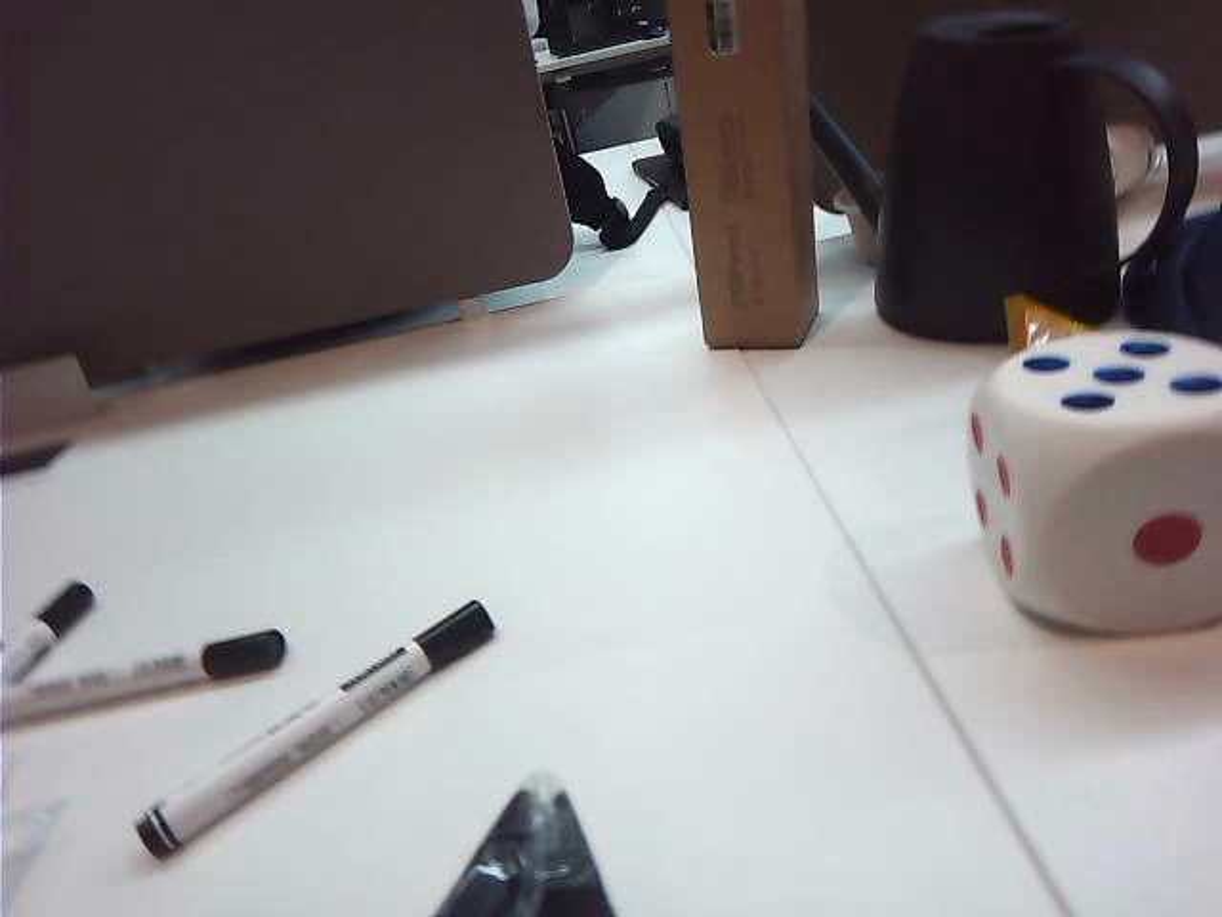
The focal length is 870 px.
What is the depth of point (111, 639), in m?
0.433
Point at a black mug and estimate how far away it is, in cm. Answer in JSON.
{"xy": [1001, 172], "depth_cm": 49.7}
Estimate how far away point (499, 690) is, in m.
0.343
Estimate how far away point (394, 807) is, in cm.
30.1
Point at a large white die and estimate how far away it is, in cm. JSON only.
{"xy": [1096, 478], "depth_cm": 27.2}
